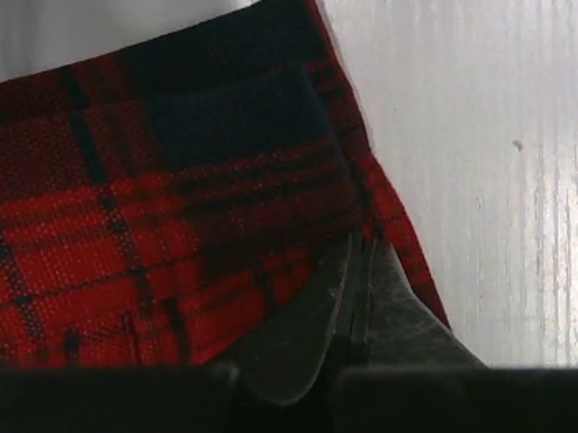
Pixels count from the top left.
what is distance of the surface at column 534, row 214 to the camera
14.8 centimetres
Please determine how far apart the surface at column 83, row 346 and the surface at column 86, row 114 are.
5.1 centimetres
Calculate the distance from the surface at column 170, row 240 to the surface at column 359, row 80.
5.6 centimetres
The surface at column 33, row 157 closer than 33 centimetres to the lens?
Yep
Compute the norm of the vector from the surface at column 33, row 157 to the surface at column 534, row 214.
11.4 centimetres
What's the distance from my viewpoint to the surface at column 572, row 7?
13.8 centimetres
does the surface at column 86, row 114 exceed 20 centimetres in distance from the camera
Nope
